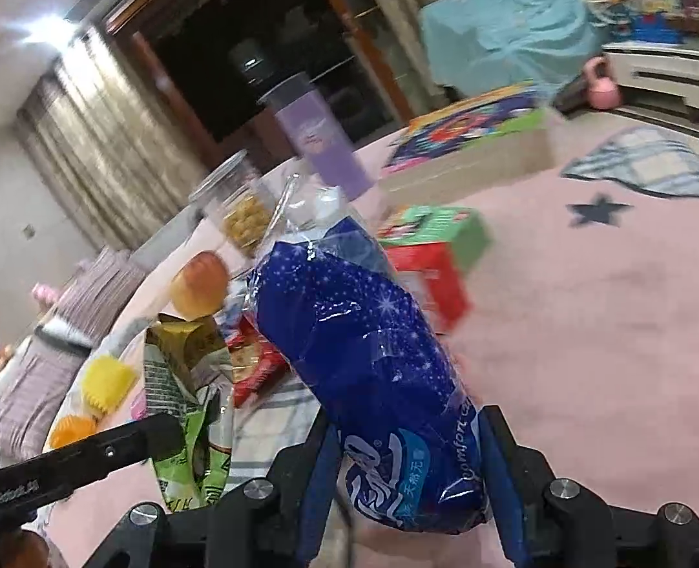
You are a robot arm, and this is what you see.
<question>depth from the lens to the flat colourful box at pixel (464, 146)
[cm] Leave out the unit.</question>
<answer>34.8</answer>
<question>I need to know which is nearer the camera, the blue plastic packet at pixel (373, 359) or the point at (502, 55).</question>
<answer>blue plastic packet at pixel (373, 359)</answer>
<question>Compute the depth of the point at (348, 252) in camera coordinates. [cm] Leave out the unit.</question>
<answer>10.7</answer>
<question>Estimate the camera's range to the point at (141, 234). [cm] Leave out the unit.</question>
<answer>266.3</answer>
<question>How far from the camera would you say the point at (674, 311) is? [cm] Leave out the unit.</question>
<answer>14.3</answer>
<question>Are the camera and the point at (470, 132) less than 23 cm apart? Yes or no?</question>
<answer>No</answer>
